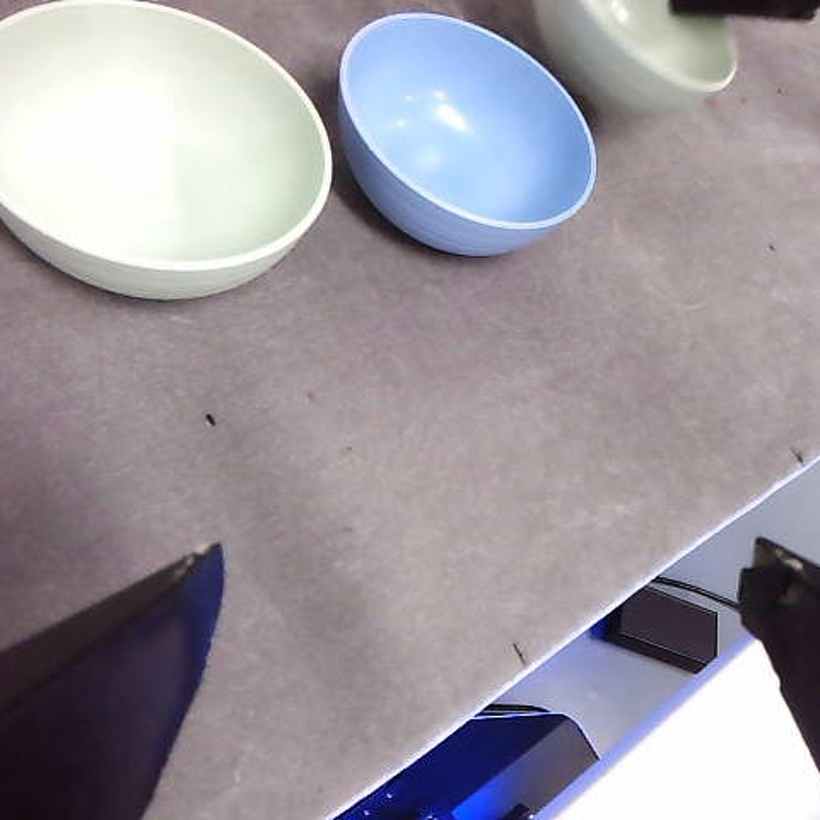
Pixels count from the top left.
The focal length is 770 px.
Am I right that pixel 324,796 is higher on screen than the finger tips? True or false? False.
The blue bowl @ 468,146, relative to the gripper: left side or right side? That's left.
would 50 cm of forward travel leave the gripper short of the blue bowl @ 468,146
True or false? False.
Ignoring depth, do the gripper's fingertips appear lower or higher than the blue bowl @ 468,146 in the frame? In the frame, the gripper's fingertips appear lower than the blue bowl @ 468,146.
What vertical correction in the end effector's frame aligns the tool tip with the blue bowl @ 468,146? Move the gripper 5.8 cm up.
